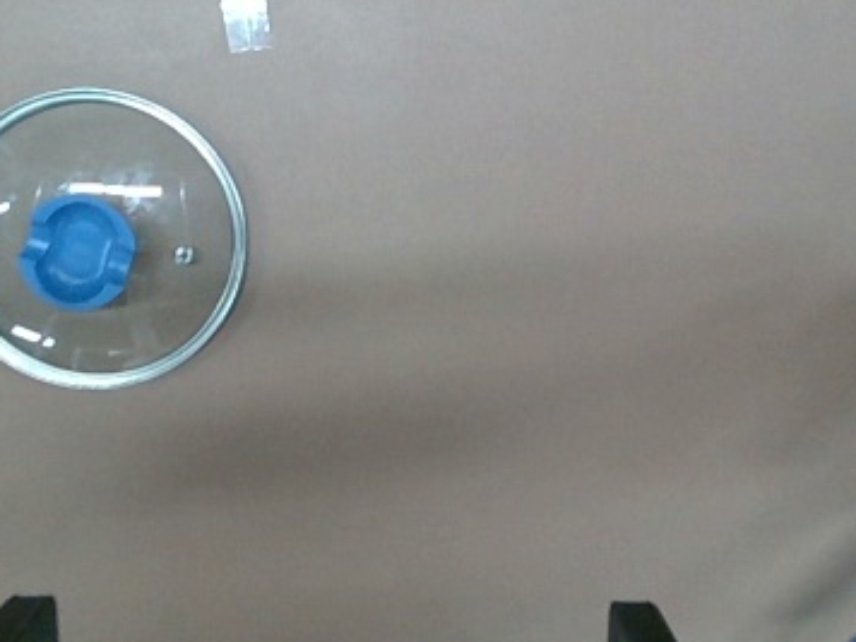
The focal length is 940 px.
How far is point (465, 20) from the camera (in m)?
0.53
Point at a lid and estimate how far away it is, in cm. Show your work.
Position in the image: (87, 212)
Edges: (90, 90), (90, 388)
Size in pixels = 388 - 90 = 298 px
Physical size ≈ 17.1 cm
Distance = focal length * physical size / size in pixels = 940 * 17.1 / 298 = 53.9 cm
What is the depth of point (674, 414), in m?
0.59
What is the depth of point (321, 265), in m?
0.55
